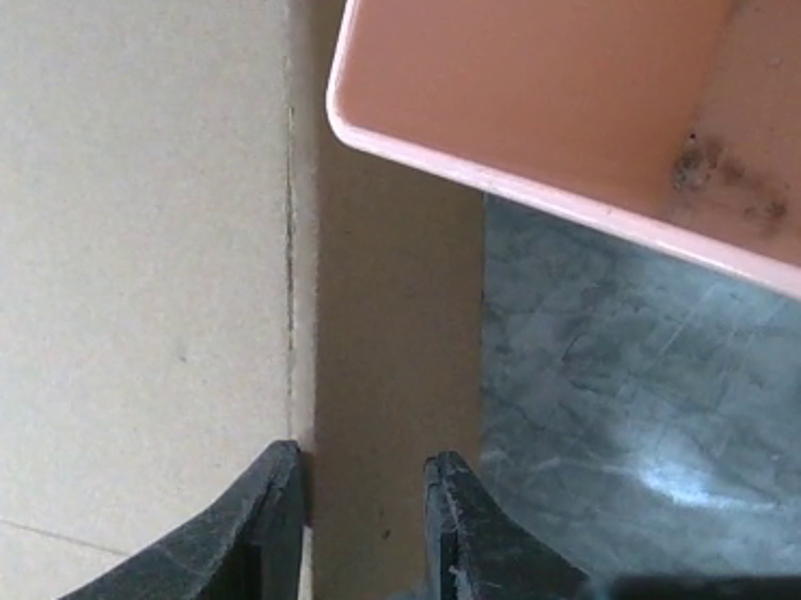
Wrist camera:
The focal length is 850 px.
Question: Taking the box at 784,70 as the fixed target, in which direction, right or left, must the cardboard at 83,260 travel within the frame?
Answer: Right.

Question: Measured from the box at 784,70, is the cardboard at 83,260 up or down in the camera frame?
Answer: Down.

